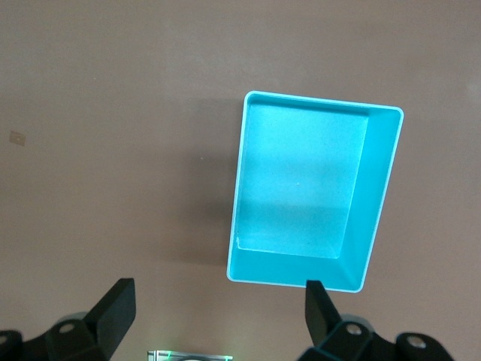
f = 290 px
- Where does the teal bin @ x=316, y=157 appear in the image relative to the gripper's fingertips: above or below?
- above
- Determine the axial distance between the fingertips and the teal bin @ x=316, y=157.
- approx. 15.6in
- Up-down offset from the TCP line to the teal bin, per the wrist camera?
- up 2.4in
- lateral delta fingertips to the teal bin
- right 6.1in
